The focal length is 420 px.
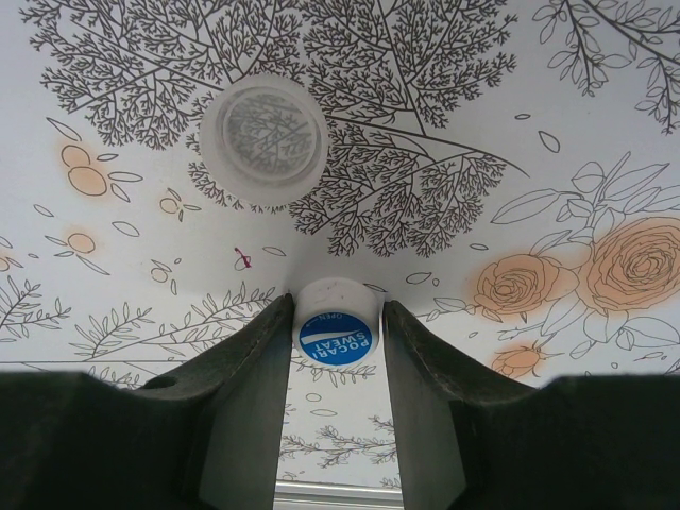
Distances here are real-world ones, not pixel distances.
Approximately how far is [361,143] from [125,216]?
0.078 meters

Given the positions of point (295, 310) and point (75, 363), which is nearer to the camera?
point (295, 310)

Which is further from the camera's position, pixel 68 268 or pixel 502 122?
pixel 68 268

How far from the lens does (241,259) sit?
140 mm

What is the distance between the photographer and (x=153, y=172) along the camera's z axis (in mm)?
124

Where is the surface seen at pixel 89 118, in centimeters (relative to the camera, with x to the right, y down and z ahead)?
(-7.0, -3.7, 11.5)

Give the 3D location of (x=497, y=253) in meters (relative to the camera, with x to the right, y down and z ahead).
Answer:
(0.051, 0.000, 0.137)

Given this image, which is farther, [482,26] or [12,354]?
[12,354]

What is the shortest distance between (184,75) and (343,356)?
0.317 feet

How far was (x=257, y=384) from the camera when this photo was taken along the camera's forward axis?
0.087 meters

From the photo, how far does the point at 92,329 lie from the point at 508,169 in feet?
0.521

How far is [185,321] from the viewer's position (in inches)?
6.15

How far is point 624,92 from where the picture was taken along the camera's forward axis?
108 mm

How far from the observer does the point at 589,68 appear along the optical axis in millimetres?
105

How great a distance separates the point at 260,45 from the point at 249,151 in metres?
0.028

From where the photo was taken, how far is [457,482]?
0.062 m

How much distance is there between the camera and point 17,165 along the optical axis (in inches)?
4.84

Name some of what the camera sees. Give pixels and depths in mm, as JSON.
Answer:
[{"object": "white bottle cap", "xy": [336, 332], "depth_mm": 136}, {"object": "floral worktop", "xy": [553, 128], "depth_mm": 114}]
